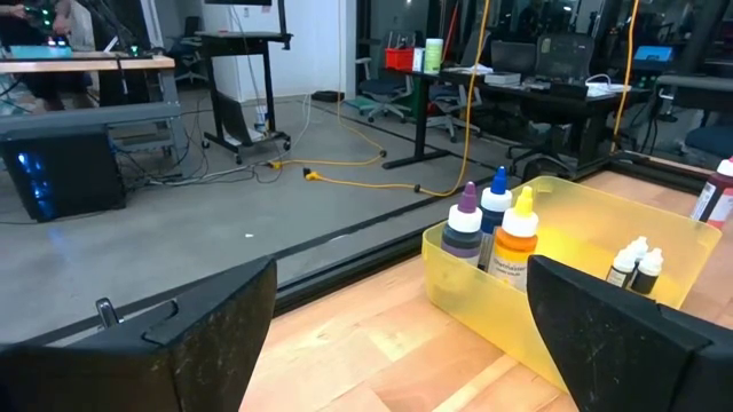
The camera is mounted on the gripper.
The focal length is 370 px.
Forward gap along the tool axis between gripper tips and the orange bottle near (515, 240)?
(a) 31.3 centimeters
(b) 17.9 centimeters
(b) 17.9 centimeters
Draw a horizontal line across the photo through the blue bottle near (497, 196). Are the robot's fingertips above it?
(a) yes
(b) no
(b) no
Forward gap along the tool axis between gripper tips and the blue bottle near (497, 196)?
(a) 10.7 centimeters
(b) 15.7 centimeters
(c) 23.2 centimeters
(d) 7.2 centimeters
(c) 23.2 centimeters
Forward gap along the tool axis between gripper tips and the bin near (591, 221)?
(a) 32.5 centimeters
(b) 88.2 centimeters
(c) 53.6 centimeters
(a) 32.5 centimeters
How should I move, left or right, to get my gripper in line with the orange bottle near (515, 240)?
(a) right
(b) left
(a) right
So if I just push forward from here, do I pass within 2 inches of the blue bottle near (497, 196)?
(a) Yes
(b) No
(b) No
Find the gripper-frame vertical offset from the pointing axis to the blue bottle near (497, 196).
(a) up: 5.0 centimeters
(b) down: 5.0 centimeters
(b) down: 5.0 centimeters
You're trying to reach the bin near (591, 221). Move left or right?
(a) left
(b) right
(b) right
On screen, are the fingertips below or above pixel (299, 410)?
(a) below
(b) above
(b) above
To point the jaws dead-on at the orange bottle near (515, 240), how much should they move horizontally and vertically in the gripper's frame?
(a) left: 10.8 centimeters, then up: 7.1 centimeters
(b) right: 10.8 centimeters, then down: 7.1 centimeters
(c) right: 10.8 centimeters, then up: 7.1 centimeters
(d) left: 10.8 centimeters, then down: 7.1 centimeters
(b) right: 10.8 centimeters, then down: 7.1 centimeters
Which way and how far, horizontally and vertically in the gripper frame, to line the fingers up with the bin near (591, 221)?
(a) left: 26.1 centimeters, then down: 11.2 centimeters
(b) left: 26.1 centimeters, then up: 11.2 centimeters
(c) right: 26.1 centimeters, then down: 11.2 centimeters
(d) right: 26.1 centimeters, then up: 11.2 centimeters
(c) right: 26.1 centimeters, then down: 11.2 centimeters
